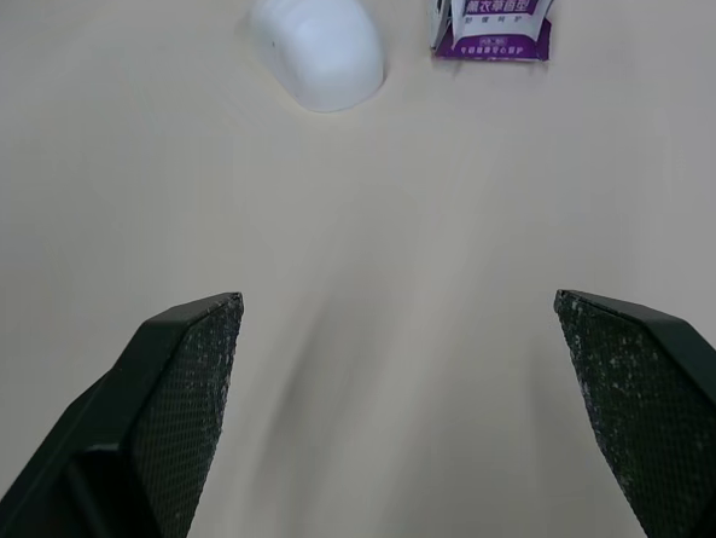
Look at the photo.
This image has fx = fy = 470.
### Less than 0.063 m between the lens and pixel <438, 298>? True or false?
false

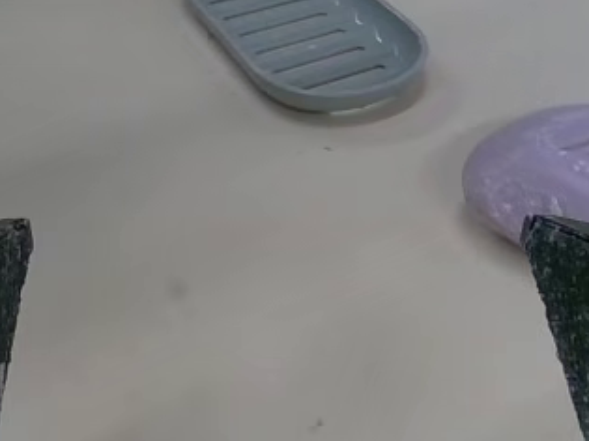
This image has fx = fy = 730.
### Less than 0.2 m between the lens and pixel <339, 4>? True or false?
false

